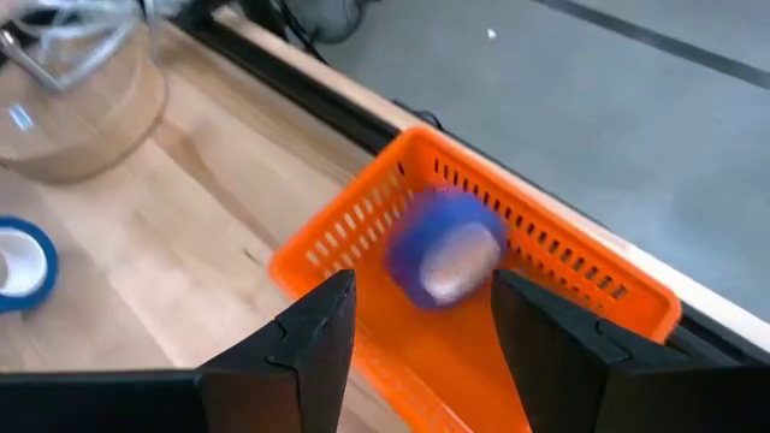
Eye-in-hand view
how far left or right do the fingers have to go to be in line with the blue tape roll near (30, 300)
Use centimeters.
left 24.6 cm
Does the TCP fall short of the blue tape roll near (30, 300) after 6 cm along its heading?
yes
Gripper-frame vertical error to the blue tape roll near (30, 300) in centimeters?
down 8.2 cm
